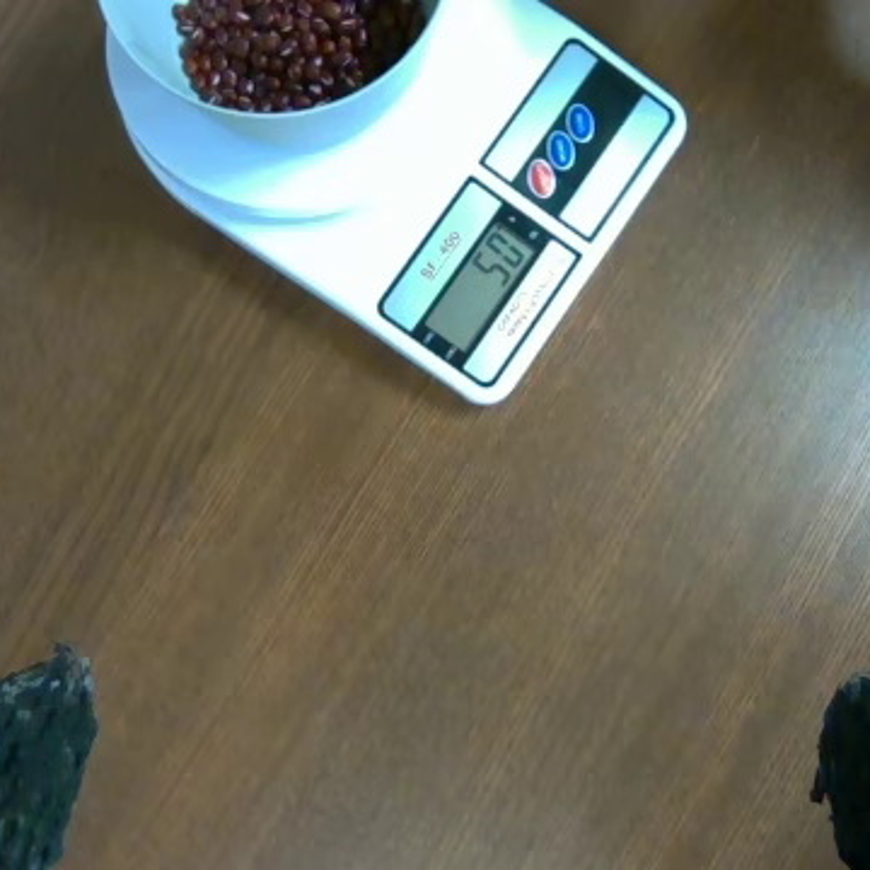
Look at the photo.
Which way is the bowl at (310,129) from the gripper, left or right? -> The answer is left.
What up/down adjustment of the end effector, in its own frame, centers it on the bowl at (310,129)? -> The gripper should go 1.9 inches up.
